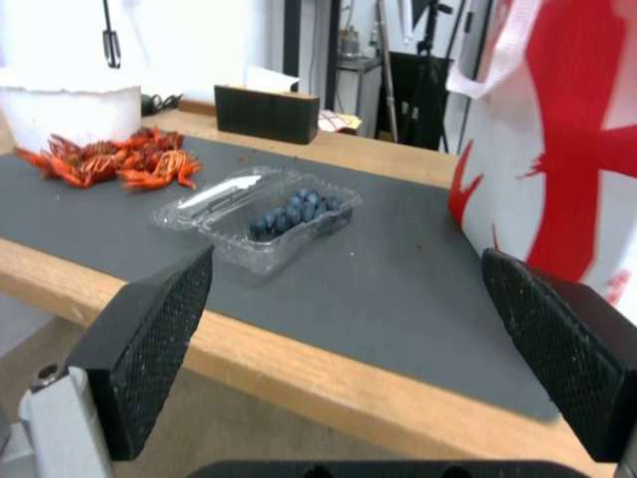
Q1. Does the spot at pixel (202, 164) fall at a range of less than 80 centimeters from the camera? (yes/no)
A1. Yes.

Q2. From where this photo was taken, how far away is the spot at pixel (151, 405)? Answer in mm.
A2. Depth: 80 millimeters.

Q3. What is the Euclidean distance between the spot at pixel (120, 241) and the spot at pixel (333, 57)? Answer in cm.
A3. It comes to 123.4 centimeters.

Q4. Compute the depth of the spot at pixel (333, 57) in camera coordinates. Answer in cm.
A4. Depth: 140.5 centimeters.

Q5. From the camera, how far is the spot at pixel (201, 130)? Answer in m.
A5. The spot at pixel (201, 130) sits about 0.755 meters away.

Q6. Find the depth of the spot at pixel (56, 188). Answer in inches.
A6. I'd estimate 18.0 inches.

